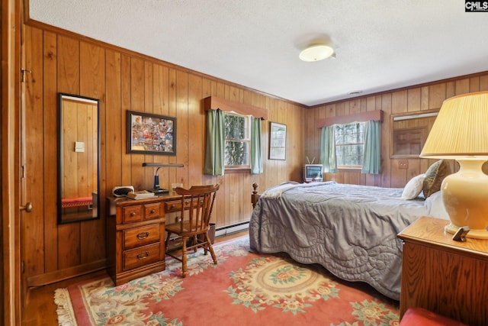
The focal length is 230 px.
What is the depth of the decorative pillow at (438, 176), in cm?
214.5
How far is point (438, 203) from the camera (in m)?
1.828
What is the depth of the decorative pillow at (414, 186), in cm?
227.9
